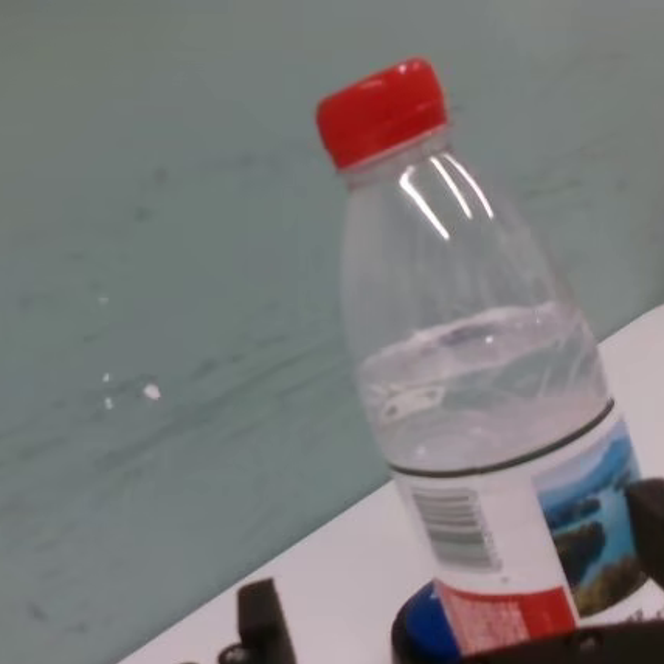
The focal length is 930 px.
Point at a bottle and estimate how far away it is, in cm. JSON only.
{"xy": [492, 415], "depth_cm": 23.5}
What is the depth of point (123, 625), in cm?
50.9
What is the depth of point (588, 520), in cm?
23.9
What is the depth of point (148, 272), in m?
0.519
